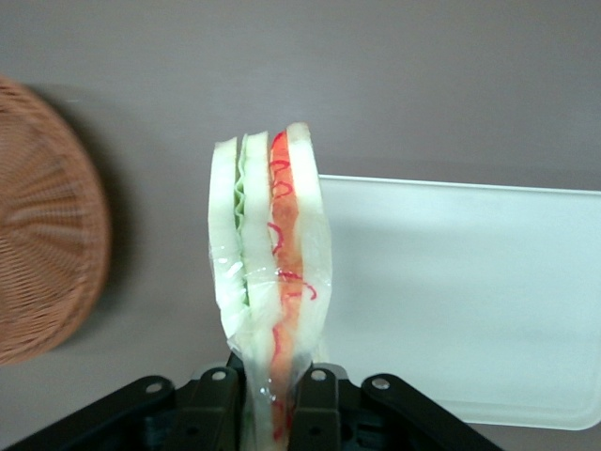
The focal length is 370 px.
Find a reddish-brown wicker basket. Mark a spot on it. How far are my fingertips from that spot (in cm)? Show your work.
Where the fingertips would meet: pixel (276, 347), depth ≈ 16.3 cm
Reddish-brown wicker basket: pixel (42, 254), depth ≈ 38.4 cm
Forward = object depth - fingertip depth = 38.4 - 16.3 = 22.1 cm
Right of the fingertips ≈ -26.4 cm
Down from the fingertips ≈ -2.7 cm
Total distance = sqrt(forward^2 + right^2 + down^2) = sqrt(22.1^2 + (-26.4)^2 + (-2.7)^2) = 34.5 cm
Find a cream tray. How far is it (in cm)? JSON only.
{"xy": [470, 291], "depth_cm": 38.6}
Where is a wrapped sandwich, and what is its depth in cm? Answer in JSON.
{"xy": [270, 254], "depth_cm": 13.7}
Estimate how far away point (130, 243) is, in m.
0.393
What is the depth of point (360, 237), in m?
0.380
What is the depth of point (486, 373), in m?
0.402
